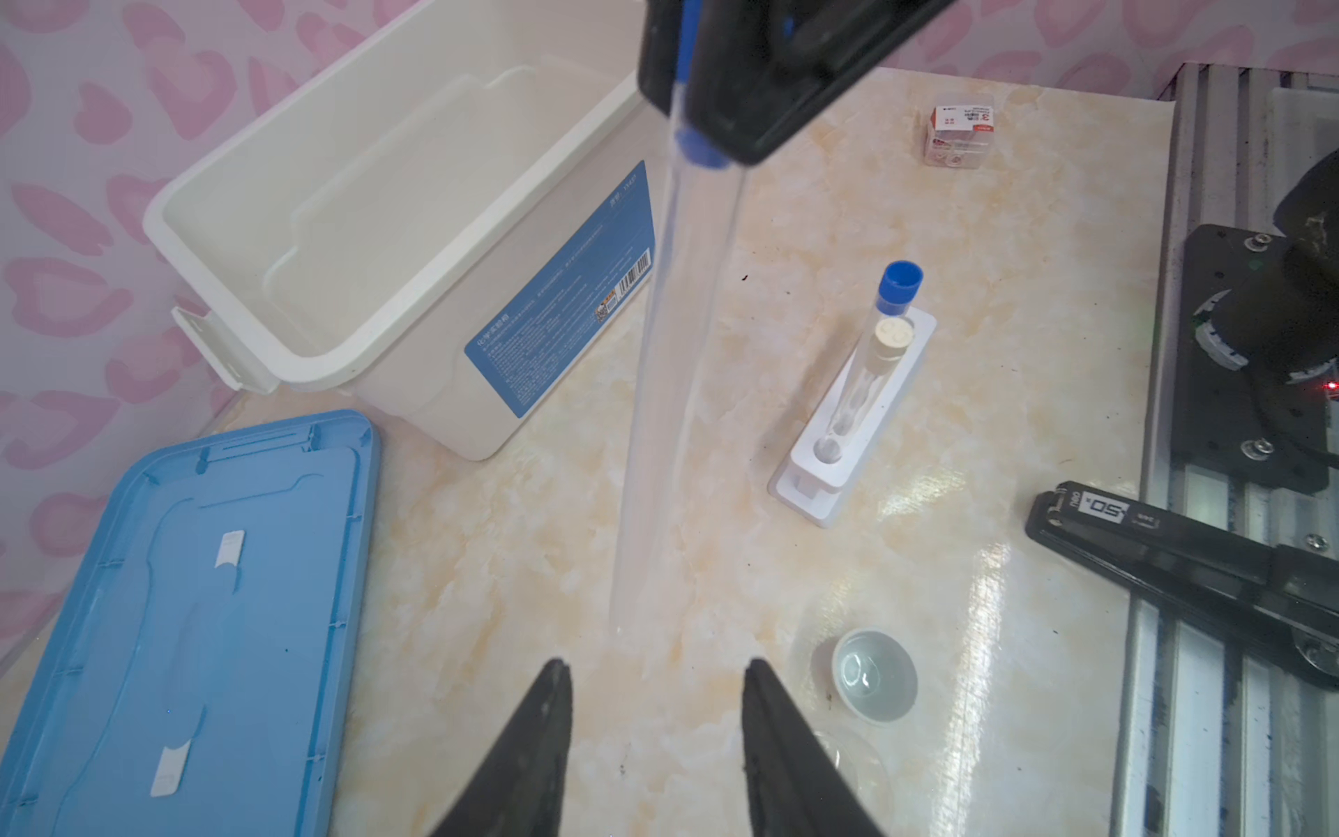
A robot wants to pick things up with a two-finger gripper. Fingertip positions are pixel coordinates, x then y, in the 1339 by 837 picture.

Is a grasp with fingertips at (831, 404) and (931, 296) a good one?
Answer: Yes

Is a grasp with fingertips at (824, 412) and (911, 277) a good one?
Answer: Yes

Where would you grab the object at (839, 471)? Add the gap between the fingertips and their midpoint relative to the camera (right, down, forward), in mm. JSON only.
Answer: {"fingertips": [[826, 315], [925, 301]], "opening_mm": 47, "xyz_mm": [111, -50, 231]}

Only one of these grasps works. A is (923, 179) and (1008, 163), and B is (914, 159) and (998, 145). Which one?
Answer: B

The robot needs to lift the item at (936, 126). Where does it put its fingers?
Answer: [[912, 139], [997, 149]]

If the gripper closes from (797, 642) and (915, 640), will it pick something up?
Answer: Yes

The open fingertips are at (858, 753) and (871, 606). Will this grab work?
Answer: Yes

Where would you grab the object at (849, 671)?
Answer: [[852, 612], [872, 744]]

